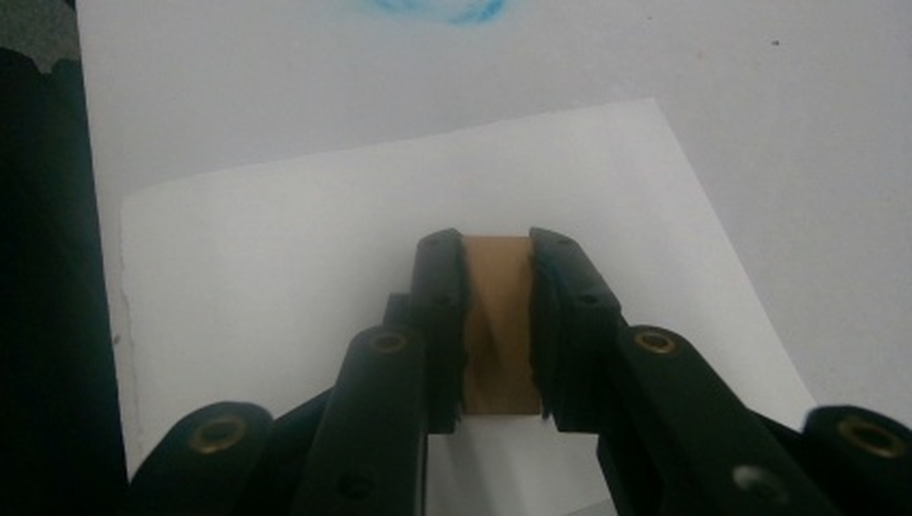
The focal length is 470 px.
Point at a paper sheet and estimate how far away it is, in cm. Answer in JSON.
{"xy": [323, 259], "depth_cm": 11.4}
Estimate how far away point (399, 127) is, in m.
0.13
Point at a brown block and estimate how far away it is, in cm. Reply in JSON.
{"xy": [500, 323], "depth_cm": 9.4}
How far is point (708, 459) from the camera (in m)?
0.05
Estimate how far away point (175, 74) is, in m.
0.13
